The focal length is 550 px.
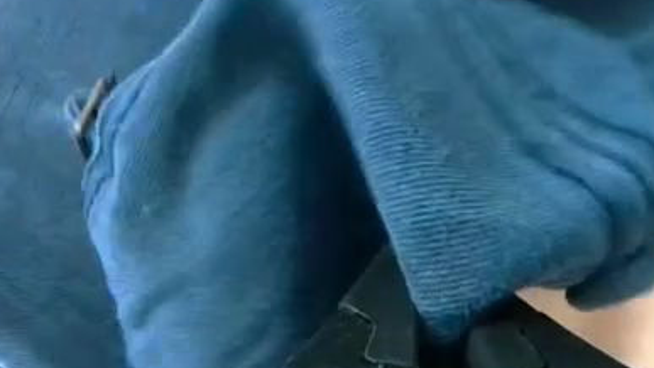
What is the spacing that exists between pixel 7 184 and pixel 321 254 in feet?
0.258

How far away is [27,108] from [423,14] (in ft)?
0.326

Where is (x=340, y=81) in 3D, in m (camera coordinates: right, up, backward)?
(0.003, 0.018, -0.094)

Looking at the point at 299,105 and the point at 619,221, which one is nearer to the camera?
the point at 619,221

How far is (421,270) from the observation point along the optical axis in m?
0.077

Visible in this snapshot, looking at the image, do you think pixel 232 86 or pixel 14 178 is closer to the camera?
pixel 232 86

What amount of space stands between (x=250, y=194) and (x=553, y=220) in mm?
56

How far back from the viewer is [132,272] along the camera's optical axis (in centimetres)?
11.2

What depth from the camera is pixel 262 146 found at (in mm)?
108

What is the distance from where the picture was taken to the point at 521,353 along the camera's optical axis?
0.062m

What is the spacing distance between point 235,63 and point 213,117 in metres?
0.012

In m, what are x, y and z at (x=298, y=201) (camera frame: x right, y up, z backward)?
(-0.005, -0.003, -0.107)

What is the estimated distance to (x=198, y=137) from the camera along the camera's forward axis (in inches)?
4.44

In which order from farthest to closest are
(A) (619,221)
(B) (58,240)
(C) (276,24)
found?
(B) (58,240) → (C) (276,24) → (A) (619,221)

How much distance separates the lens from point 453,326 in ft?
0.240

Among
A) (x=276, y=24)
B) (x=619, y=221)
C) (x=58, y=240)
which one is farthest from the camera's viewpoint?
(x=58, y=240)

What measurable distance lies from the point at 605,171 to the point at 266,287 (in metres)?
0.065

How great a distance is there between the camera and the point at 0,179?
135 mm

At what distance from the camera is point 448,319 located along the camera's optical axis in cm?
7.3

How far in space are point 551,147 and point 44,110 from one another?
4.66 inches

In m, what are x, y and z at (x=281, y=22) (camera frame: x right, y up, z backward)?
(-0.009, 0.031, -0.106)

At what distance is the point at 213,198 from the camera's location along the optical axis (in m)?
0.109

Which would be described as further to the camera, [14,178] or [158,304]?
[14,178]
